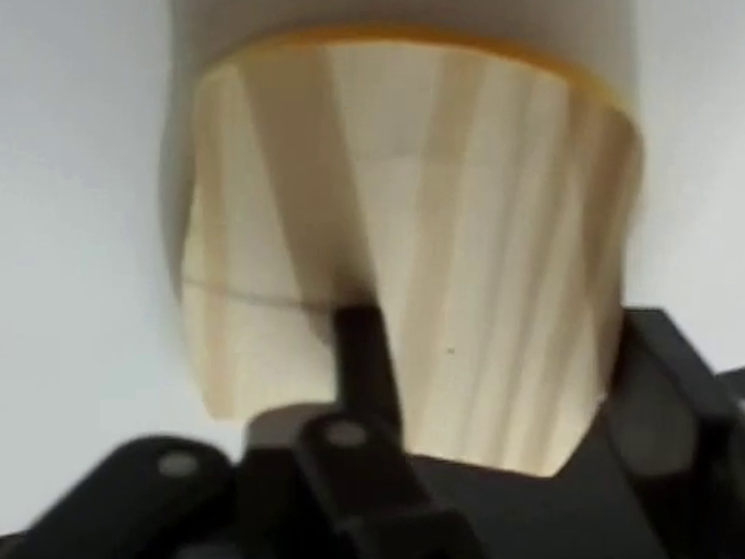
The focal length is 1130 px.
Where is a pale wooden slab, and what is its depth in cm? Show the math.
Location: (415, 158)
Edges: (191, 207), (619, 275)
Apparent size = sqrt((619 - 191)**2 + (275 - 207)**2) = 433 px
Physical size ~ 6.1 cm
Distance from the camera = focal length * physical size / apparent size = 1130 * 6.1 / 433 = 15.9 cm
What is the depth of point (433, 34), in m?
0.148
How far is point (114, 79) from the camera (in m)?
0.160
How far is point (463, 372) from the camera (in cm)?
16.3
